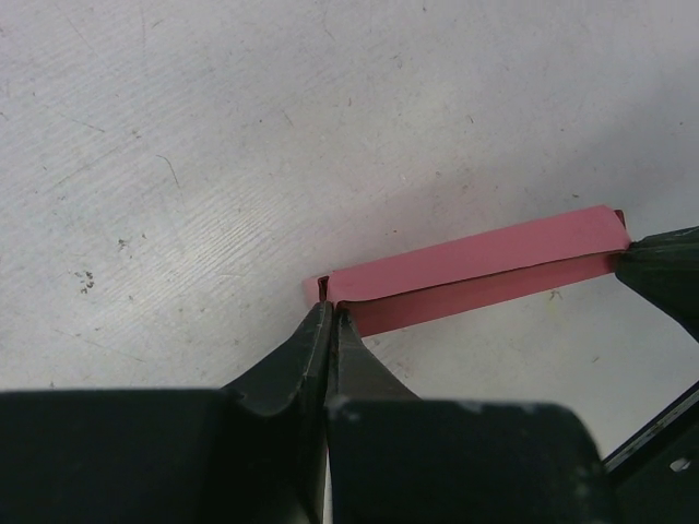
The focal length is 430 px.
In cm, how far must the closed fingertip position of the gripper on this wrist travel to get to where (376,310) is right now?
1.8

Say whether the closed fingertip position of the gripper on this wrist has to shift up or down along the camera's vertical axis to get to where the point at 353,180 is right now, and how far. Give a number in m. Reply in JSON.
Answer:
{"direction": "up", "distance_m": 0.065}

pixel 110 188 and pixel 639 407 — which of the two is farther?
pixel 639 407

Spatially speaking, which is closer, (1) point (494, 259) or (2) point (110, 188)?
(1) point (494, 259)

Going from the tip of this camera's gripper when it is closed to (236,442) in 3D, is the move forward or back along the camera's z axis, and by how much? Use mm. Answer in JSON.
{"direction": "back", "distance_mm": 110}

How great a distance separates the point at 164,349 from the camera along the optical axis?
22.6 cm

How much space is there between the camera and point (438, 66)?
0.803ft

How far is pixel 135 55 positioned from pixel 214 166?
0.228 feet

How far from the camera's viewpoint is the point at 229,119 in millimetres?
229

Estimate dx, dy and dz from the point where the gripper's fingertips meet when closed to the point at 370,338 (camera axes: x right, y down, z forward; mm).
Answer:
(18, 23, 92)

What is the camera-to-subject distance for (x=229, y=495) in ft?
0.126

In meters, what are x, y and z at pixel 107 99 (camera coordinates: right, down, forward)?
(-0.124, -0.086, 0.220)

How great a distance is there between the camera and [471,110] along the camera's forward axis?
0.248 meters

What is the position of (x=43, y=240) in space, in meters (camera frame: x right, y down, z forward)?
(-0.155, -0.013, 0.216)

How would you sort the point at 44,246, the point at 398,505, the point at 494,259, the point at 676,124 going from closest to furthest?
1. the point at 398,505
2. the point at 494,259
3. the point at 44,246
4. the point at 676,124

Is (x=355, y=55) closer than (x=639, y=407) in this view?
Yes

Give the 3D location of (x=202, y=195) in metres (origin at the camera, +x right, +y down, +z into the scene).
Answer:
(-0.077, -0.038, 0.227)

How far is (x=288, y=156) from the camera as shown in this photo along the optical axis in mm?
234

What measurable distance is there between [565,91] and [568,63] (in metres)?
0.017

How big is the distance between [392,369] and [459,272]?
0.100m

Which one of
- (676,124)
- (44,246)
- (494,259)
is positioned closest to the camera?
(494,259)

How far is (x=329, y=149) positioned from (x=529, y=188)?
0.395ft

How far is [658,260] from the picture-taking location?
148 millimetres

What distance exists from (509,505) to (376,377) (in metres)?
0.057

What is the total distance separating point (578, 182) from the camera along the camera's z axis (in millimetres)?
258

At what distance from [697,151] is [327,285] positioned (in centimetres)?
26.7

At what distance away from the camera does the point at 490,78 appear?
0.249 meters
